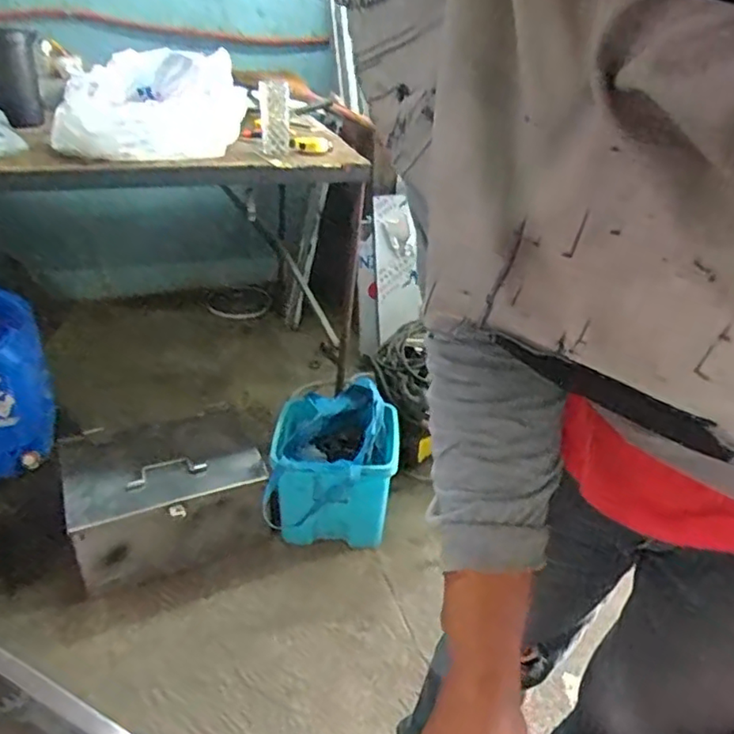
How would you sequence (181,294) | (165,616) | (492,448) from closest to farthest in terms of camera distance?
1. (492,448)
2. (165,616)
3. (181,294)

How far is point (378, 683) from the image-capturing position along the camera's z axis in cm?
117.4

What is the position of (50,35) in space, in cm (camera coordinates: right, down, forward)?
(-74.3, -77.7, 142.3)

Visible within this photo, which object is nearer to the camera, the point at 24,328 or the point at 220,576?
the point at 220,576

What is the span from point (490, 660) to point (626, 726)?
33.4 centimetres

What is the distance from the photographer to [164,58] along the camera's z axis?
3.911ft

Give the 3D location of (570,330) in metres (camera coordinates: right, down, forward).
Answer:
(0.084, -0.015, 0.244)

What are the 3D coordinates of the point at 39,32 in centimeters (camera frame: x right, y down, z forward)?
(-75.5, -77.3, 140.1)

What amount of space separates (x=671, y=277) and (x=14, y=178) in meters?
1.19

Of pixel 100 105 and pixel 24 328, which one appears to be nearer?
pixel 100 105

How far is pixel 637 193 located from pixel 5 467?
5.199 feet

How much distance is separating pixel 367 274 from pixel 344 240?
0.12 metres

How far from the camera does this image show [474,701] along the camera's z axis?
35.1 cm

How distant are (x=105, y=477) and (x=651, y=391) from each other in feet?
4.07

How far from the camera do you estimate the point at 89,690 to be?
42.89 inches

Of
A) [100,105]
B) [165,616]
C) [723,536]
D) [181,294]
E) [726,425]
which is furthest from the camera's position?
[181,294]

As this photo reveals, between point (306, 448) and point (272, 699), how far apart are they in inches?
18.95

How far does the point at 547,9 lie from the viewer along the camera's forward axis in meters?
0.20

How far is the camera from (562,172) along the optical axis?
0.732ft

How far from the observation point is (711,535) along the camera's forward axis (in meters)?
0.46

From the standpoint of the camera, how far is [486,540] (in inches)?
15.12

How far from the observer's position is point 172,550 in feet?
4.10
